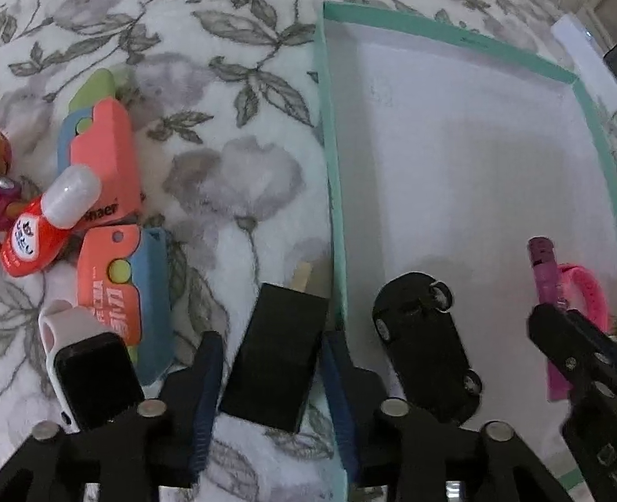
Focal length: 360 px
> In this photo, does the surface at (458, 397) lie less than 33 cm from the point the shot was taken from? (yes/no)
yes
